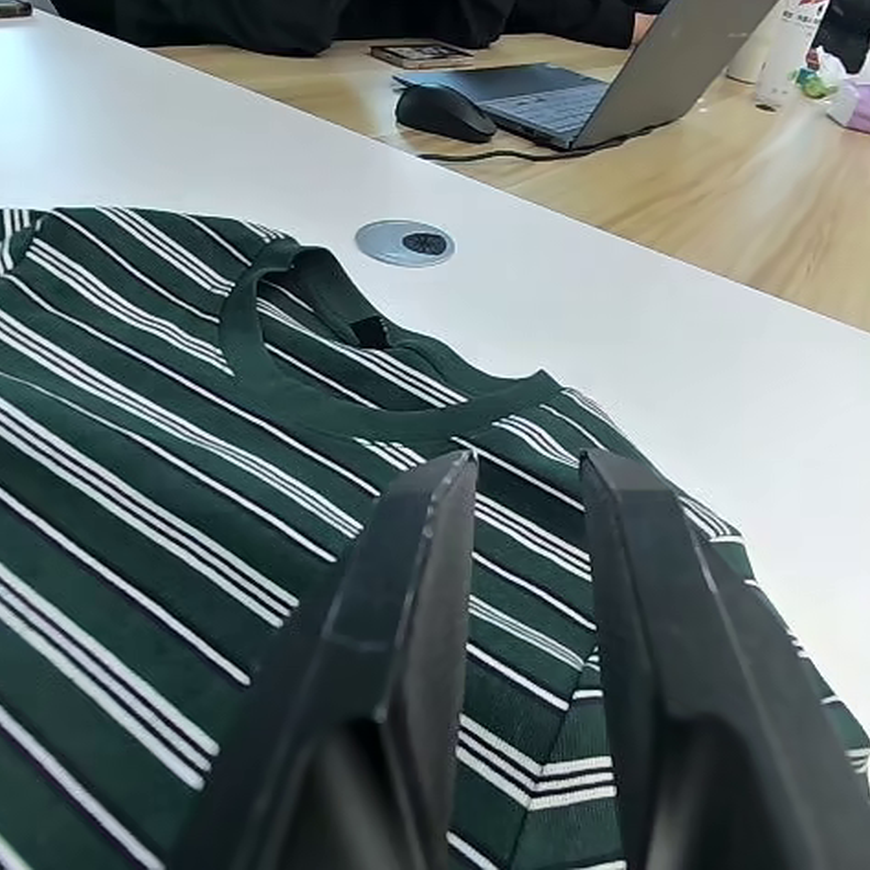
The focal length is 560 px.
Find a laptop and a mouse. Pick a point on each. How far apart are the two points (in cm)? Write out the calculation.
Laptop: at (635, 72), depth ≈ 53.3 cm
Mouse: at (443, 112), depth ≈ 52.8 cm
Gap across the image ≈ 18.8 cm
Depth gap = 53.3 − 52.8 = 0.5 cm
Straight-line distance = √(gap across the image² + depth gap²) = √(18.8² + 0.5²) = 18.8 cm
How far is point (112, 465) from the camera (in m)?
0.180
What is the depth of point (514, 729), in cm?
14.7
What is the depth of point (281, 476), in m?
0.192
